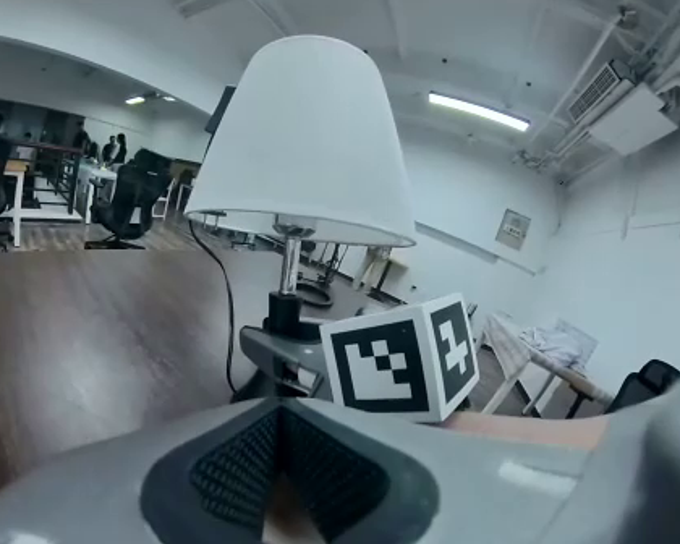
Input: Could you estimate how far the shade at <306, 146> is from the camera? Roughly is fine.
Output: Depth: 0.13 metres.
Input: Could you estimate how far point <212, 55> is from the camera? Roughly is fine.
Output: Depth: 2.65 metres.
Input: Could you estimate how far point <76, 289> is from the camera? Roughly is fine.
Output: Depth: 0.25 metres.
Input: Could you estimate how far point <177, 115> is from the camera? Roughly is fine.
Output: Depth: 4.03 metres.
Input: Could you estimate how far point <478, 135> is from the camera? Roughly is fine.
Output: Depth: 3.43 metres.
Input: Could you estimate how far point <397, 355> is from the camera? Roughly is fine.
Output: Depth: 0.13 metres.
